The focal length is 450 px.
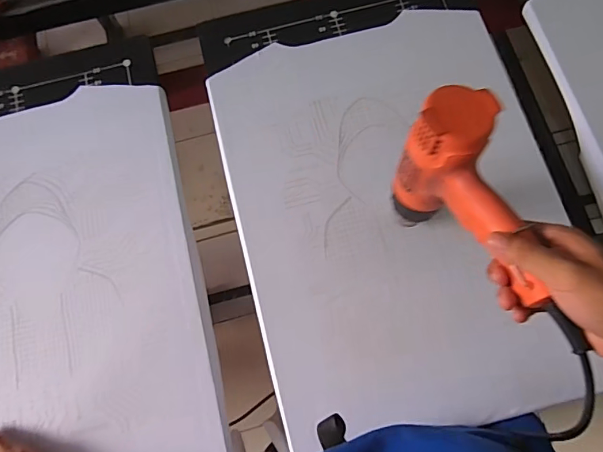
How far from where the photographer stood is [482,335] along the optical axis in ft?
1.78

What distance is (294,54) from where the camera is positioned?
61.3 centimetres

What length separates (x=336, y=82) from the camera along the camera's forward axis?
2.027 feet

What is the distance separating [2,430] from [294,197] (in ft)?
1.42

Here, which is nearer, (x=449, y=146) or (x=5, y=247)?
(x=449, y=146)

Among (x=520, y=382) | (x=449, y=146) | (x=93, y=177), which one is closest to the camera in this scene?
(x=449, y=146)

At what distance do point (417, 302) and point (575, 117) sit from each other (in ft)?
1.12

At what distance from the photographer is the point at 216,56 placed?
2.026ft

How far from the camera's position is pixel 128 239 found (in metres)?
0.57

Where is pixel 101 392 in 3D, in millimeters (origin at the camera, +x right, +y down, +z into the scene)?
(-235, 193, 546)

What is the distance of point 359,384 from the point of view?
0.54m

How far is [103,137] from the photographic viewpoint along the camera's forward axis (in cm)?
60.3

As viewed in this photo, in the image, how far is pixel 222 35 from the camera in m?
0.62

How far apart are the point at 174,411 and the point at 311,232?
0.26 meters

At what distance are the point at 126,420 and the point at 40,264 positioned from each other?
0.725ft

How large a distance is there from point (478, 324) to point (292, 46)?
0.44 metres

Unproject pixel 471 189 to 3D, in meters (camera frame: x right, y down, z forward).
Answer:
(0.145, -0.033, 0.383)

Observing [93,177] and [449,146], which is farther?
[93,177]

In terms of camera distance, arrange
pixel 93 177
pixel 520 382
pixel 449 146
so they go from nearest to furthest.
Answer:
pixel 449 146, pixel 520 382, pixel 93 177

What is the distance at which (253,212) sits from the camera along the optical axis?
0.57 m

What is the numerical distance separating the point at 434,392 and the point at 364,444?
0.605 ft

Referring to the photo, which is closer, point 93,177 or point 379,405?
point 379,405

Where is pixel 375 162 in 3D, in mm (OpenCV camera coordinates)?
(98, -86, 588)
